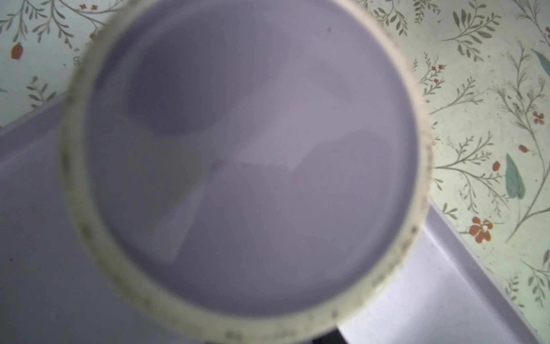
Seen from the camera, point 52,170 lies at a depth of 0.11 metres.
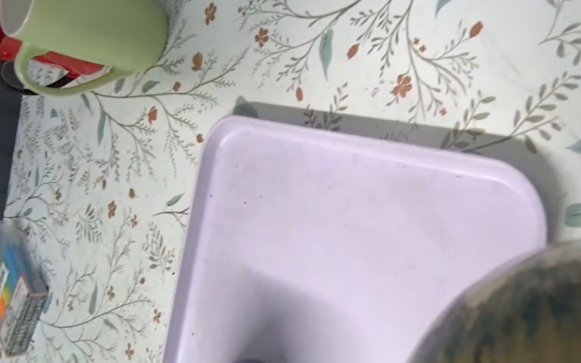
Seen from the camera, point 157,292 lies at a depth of 0.41 metres.
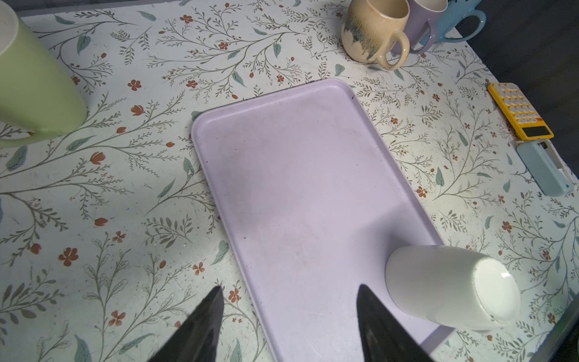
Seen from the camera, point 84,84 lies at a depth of 0.27 metres.
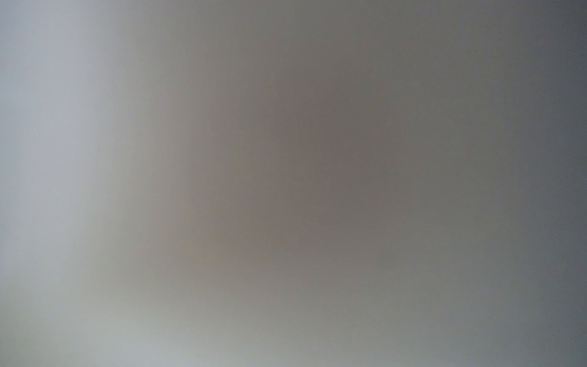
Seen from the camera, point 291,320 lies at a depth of 0.04 metres.
